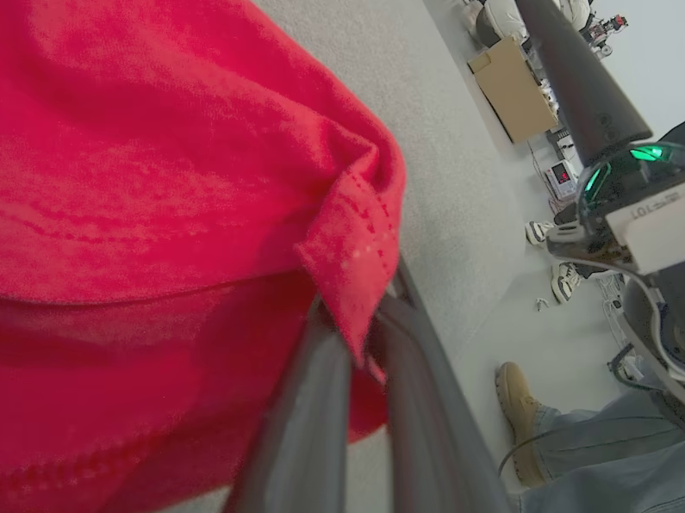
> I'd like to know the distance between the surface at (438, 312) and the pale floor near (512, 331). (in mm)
1250 millimetres
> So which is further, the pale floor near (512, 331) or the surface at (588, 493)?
The pale floor near (512, 331)
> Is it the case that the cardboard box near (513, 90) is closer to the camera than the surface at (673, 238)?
No
